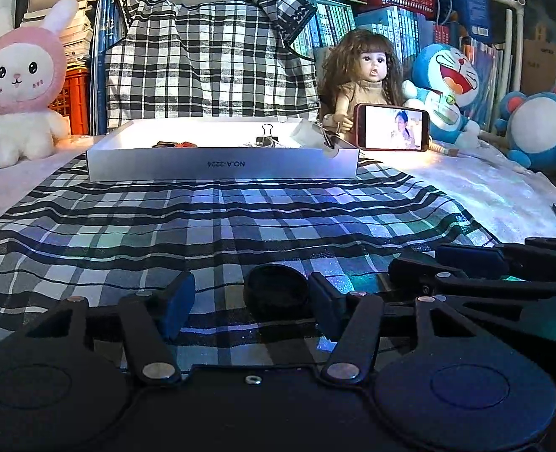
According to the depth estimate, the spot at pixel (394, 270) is 170 mm from the camera.
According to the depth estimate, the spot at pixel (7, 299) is 127 mm from the camera.
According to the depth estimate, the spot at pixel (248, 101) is 536 mm from the camera.
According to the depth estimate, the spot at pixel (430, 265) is 154 mm from the camera.
